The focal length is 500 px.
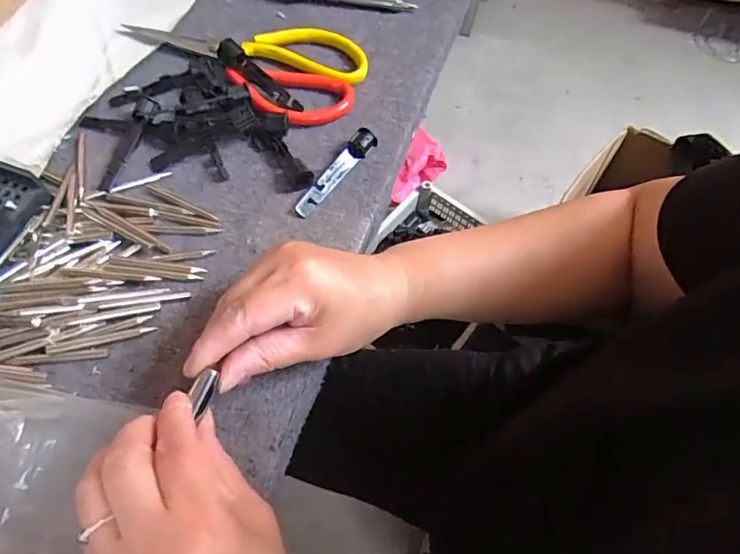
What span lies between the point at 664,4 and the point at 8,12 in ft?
5.57

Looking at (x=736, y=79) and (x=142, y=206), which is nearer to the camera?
(x=142, y=206)

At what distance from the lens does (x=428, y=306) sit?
0.30 metres

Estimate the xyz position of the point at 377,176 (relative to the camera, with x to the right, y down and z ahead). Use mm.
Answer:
(5, -76, 377)

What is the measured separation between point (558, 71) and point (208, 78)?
1323 millimetres

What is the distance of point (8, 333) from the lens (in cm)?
28.4

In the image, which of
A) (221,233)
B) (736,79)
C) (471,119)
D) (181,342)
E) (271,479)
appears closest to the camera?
(271,479)

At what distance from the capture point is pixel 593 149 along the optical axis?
1.34 meters

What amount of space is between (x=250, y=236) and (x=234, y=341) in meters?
0.12

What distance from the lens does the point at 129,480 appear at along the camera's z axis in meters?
0.19

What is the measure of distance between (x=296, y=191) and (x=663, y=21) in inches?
65.33

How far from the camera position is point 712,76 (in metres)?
1.49

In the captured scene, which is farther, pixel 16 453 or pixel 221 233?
pixel 221 233

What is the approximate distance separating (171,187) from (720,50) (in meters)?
1.71

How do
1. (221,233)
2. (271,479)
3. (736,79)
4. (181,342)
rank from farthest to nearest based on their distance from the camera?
(736,79) → (221,233) → (181,342) → (271,479)

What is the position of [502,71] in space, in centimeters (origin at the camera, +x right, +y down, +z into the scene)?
(36.3, -56.9, 139.2)

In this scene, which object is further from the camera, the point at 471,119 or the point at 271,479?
the point at 471,119

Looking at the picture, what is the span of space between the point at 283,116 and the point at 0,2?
279mm

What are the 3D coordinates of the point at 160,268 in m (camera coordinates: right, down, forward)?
(-0.137, -0.005, 0.320)

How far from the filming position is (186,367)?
0.25 m

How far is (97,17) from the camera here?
16.89 inches

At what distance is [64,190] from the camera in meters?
0.35

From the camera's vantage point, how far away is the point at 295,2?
46.2 cm
